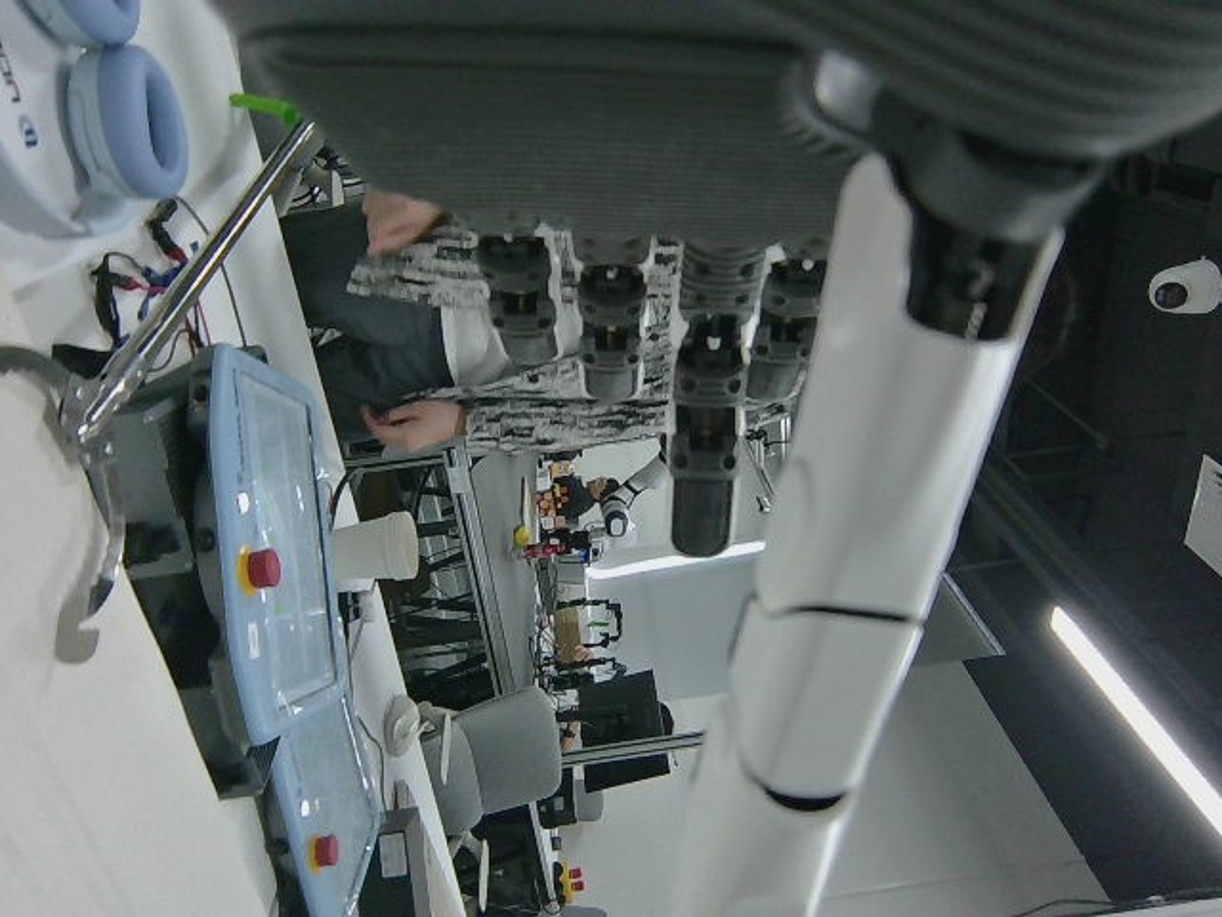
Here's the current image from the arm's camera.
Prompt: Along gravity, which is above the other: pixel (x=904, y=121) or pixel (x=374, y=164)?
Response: It's pixel (x=904, y=121).

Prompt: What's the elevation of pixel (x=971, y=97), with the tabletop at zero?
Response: It's 32.7 centimetres up.

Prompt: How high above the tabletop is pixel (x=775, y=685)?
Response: Its height is 31.3 centimetres.

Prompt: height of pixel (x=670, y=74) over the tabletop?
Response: Its height is 30.8 centimetres.

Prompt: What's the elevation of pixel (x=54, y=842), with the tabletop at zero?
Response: It's 0.0 centimetres up.

